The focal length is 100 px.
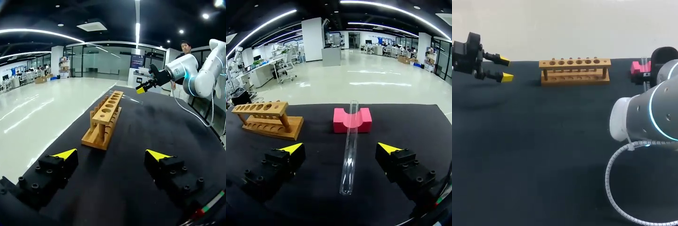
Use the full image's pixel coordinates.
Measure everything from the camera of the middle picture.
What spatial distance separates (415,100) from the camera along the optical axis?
5.462 feet

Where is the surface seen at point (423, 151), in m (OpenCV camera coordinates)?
(0.196, 0.091, 0.155)

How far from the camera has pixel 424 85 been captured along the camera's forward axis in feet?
7.407

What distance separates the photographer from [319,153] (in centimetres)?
18.3

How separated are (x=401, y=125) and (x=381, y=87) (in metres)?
2.123

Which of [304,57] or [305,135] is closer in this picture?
[305,135]

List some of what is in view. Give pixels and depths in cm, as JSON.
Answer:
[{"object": "test tube", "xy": [350, 151], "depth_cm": 17.9}, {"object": "pink block", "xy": [352, 119], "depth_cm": 21.5}]

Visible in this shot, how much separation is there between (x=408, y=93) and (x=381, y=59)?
10.546 feet

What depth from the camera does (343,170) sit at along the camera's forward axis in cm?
15.3

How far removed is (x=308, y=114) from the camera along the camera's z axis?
274mm

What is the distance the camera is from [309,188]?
128mm

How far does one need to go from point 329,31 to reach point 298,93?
498.2cm

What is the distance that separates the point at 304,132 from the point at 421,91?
2.914m

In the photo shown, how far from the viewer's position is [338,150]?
188 mm

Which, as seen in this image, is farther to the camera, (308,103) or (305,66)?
(305,66)

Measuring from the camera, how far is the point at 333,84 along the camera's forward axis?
2.261 m

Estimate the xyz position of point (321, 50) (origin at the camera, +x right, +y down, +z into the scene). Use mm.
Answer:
(-652, -2284, 3075)
